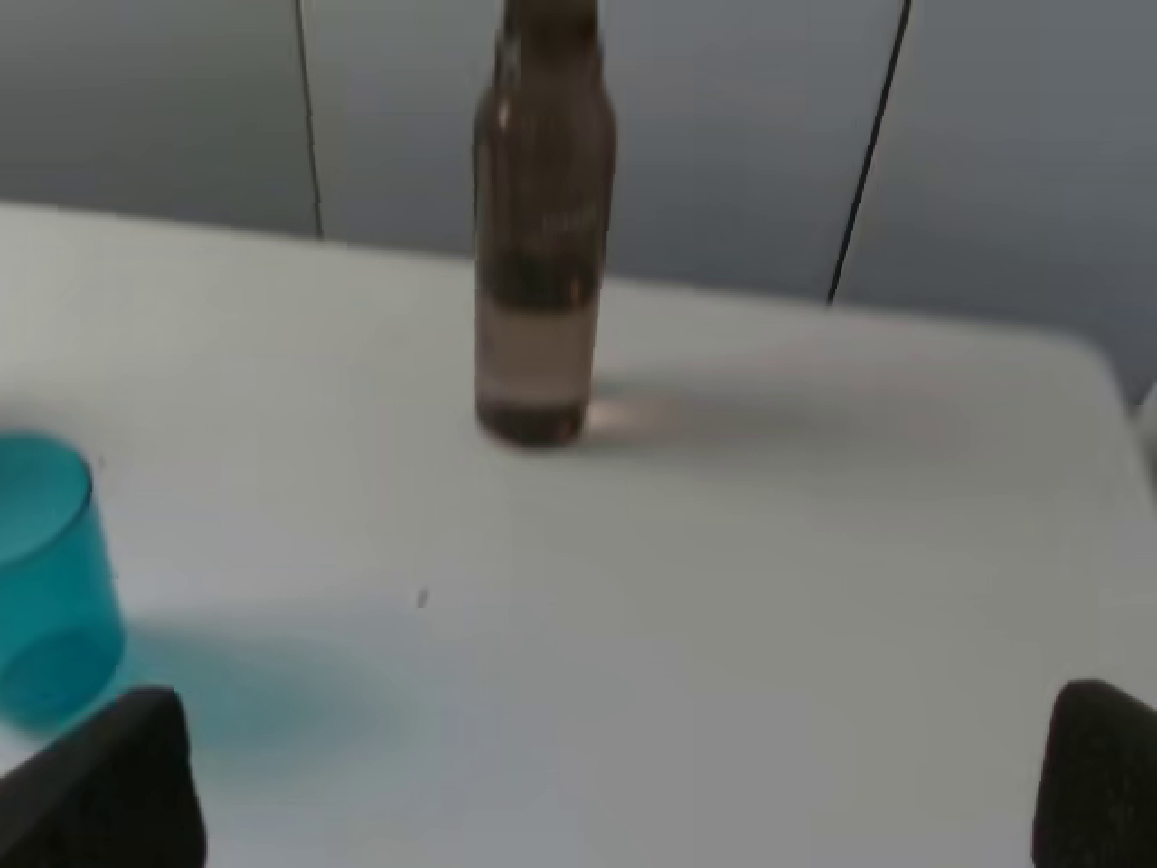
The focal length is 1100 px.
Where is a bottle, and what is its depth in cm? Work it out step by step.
Position in the image: (539, 237)
Opposite edges: (474, 223), (608, 223)
Apparent span = 608 - 474 = 134 px
True span ~ 6.3 cm
Distance = focal length * true span / apparent span = 1100 * 6.3 / 134 = 51.7 cm
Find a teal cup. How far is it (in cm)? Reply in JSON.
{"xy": [46, 575], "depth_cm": 38.3}
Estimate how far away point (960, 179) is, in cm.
79.9
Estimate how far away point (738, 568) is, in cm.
53.1
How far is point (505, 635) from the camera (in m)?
0.487
